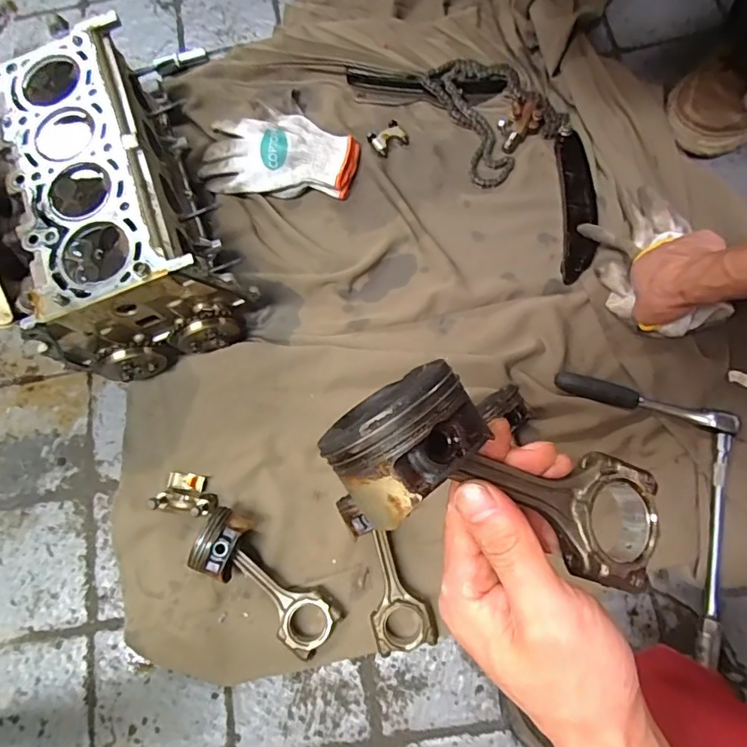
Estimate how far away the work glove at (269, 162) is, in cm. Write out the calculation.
Edges: (204, 154), (359, 157)
Real size: about 21.1 cm
Size in the image = sqrt((359 - 204)^2 + (157 - 154)^2) = 155 px
Focal length: about 490 px
Distance = focal length * real size / size in the image = 490 * 21.1 / 155 = 66.7 cm
